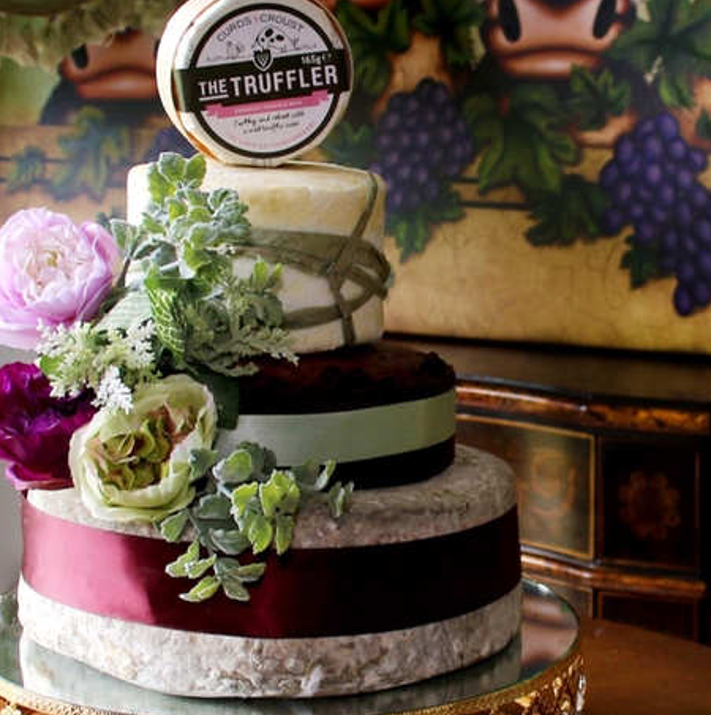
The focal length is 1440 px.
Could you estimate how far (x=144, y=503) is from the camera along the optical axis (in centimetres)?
96

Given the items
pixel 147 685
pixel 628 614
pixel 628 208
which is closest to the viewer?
pixel 147 685

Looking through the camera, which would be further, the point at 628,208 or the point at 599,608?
the point at 628,208

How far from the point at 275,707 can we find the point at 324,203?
14.4 inches

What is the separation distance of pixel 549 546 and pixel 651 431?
23 cm

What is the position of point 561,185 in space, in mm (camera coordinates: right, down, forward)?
(318, -265, 2239)

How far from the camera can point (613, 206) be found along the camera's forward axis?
2.21 m

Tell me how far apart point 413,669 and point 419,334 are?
1.36 metres

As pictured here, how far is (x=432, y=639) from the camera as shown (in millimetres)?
1045

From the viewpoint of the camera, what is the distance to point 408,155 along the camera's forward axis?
234cm

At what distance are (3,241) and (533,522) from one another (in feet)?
3.52

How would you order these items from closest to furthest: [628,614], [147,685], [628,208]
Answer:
[147,685] < [628,614] < [628,208]

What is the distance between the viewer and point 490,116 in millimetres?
2279

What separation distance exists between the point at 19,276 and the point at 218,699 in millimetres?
331

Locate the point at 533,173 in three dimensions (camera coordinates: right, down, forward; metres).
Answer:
(0.28, -0.29, 2.25)

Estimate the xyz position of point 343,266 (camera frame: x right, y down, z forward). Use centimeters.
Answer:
(-1, -7, 108)

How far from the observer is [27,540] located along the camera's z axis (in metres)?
1.12

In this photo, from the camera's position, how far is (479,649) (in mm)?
1084

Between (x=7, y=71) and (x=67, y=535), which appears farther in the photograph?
(x=7, y=71)

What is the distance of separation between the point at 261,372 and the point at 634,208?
50.5 inches

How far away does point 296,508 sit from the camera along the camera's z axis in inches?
39.0

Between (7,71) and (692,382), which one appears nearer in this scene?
(692,382)

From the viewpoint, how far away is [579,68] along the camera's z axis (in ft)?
7.23
